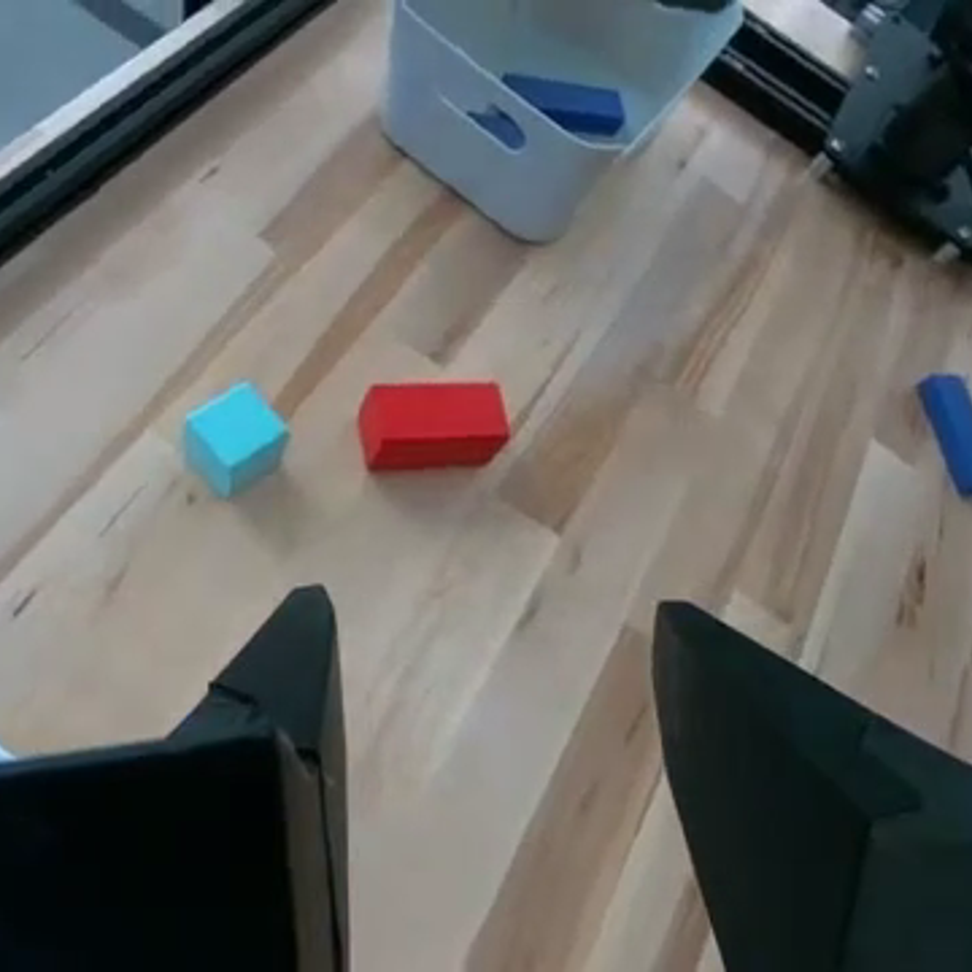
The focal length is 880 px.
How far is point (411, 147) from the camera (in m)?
0.477
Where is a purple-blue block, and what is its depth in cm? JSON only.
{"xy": [970, 460], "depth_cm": 50.9}
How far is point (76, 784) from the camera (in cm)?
4.0
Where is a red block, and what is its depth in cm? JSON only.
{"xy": [430, 427], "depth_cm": 38.1}
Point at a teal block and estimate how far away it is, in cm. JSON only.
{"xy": [233, 430], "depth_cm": 35.0}
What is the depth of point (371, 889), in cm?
32.1
